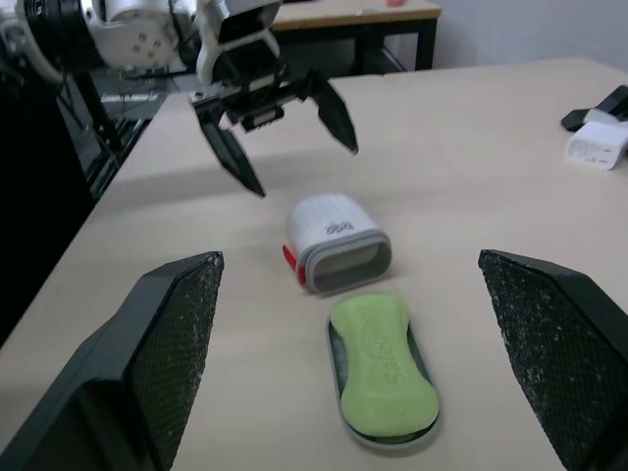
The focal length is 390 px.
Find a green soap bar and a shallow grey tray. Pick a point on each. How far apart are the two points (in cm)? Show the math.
Green soap bar: at (389, 401), depth ≈ 20.7 cm
Shallow grey tray: at (404, 442), depth ≈ 20.7 cm
Offset across the image ≈ 2.4 cm
Depth offset = 20.7 − 20.7 = 0.0 cm
Total distance = √(offset across the image² + depth offset²) = √(2.4² + 0.0²) = 2.4 cm
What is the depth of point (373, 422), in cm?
20.2
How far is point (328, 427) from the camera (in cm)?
22.1
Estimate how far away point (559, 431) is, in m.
0.07
